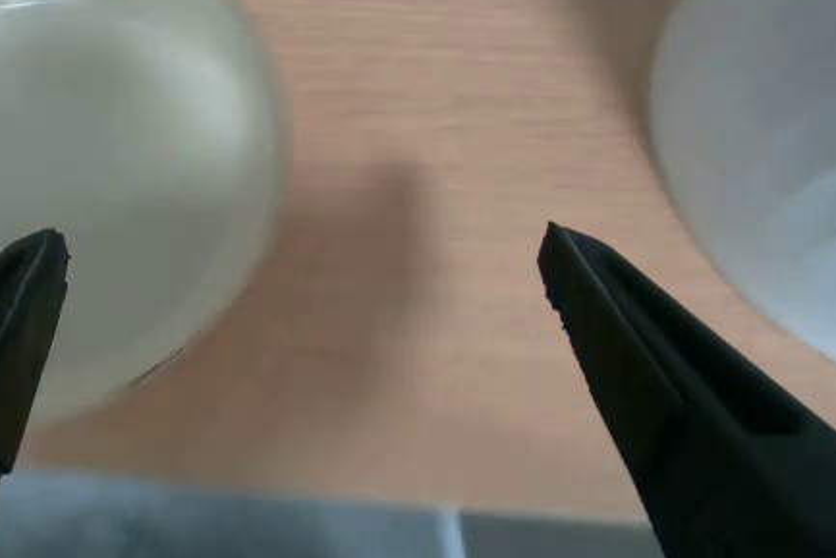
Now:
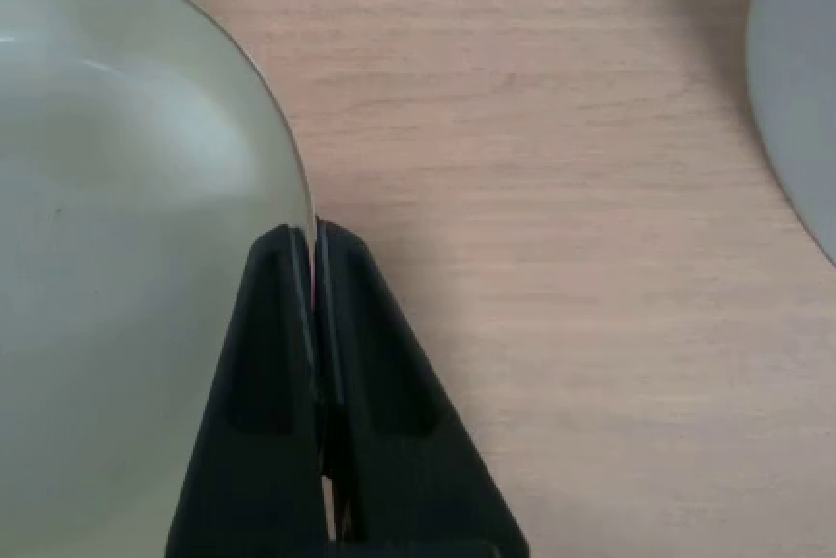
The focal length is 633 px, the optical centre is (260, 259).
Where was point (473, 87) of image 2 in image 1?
[433, 103]
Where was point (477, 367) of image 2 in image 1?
[422, 317]
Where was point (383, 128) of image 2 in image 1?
[360, 131]
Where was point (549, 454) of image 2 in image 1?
[474, 386]
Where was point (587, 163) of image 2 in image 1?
[518, 166]
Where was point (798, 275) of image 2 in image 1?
[674, 259]
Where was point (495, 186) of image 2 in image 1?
[445, 180]
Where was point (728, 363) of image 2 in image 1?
hidden
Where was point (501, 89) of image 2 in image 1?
[454, 106]
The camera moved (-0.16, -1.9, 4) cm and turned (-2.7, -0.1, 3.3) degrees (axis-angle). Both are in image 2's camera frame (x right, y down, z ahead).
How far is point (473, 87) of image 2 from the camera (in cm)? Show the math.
Match in image 1: (433, 103)
Lens distortion: small
With the camera's turn undone = (433, 103) rotated by (2.7, 0.1, -3.3) degrees = (426, 61)
Disparity in x = 426 - 473 = -47 px
Pixels from centre = 426 - 260 = 166 px
Depth = (focal length * move right - pixels from centre * move ahead) / disparity = (633 * (-0.16) - 166 * 4) / (-47) = (-101.28 - 664) / (-47) = -765.28 / (-47) = 16.3 cm
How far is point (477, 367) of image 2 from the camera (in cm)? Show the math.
Match in image 1: (422, 317)
Lens distortion: small
With the camera's turn undone = (422, 317) rotated by (2.7, 0.1, -3.3) degrees = (425, 278)
Disparity in y = 278 - 367 = -89 px
Pixels from centre = 278 - 259 = 19 px
Depth = (focal length * move down - pixels from centre * move ahead) / disparity = (633 * (-1.9) - 19 * 4) / (-89) = (-1202.7 - 76) / (-89) = -1278.7 / (-89) = 14.4 cm
